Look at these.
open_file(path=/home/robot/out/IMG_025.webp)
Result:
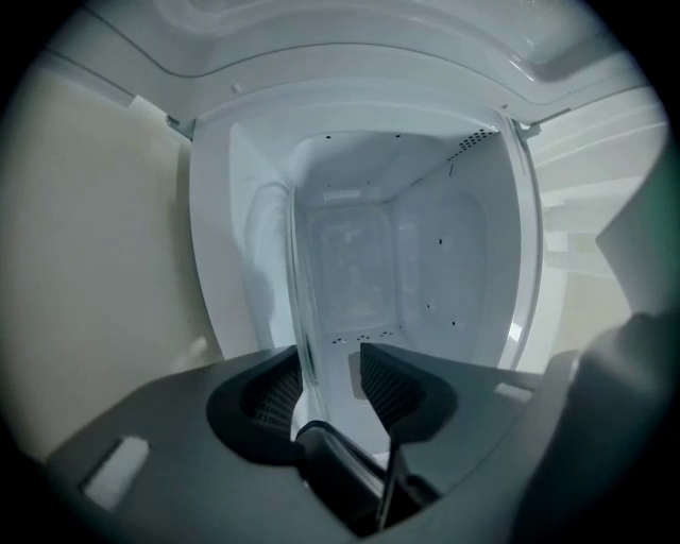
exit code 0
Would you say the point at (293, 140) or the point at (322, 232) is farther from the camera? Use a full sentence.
Depth comparison of the point at (293, 140) and the point at (322, 232): the farther is the point at (322, 232).
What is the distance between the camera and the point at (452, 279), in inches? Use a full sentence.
The camera sees the point at (452, 279) at a depth of 7.0in.
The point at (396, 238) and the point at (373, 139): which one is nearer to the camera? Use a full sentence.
Checking the point at (396, 238) against the point at (373, 139), the one with less depth is the point at (373, 139).
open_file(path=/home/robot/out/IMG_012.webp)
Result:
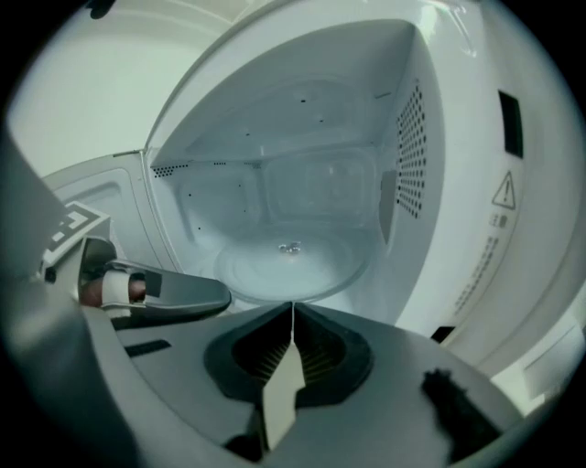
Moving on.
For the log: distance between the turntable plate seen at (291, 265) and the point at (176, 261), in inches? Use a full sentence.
The 3D distance between the turntable plate seen at (291, 265) and the point at (176, 261) comes to 7.5in.
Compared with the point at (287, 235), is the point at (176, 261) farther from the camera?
no
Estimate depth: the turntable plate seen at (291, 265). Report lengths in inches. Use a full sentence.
The turntable plate seen at (291, 265) is at a depth of 8.3in.
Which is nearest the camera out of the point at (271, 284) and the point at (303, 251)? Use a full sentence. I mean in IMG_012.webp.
Between the point at (271, 284) and the point at (303, 251), the one that comes first in depth is the point at (271, 284).
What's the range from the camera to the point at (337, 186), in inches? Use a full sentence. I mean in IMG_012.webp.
Seen from the camera, the point at (337, 186) lies at a depth of 11.4in.
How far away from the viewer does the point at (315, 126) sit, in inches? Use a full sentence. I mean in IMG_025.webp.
The point at (315, 126) sits 2.9in from the camera.
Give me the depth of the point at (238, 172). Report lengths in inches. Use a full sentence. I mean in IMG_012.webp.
The camera is separated from the point at (238, 172) by 11.4in.
